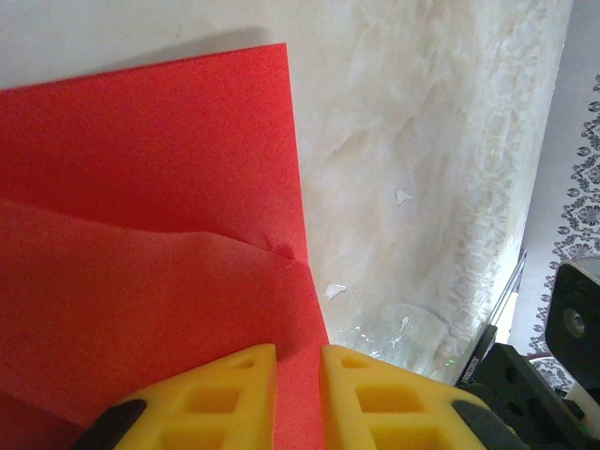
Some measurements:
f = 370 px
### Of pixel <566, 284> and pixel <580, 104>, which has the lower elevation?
pixel <580, 104>

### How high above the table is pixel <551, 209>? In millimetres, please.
22

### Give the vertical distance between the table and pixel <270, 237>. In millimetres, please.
0

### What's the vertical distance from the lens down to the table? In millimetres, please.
59

